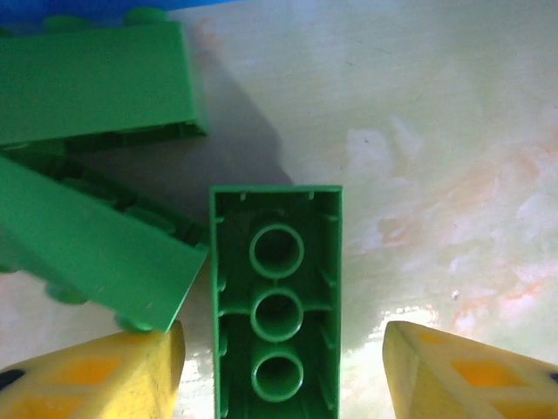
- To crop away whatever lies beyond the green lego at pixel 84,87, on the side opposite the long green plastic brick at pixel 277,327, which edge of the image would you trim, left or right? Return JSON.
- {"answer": "left"}
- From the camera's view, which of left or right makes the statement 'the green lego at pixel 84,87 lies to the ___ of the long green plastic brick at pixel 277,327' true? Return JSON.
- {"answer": "left"}
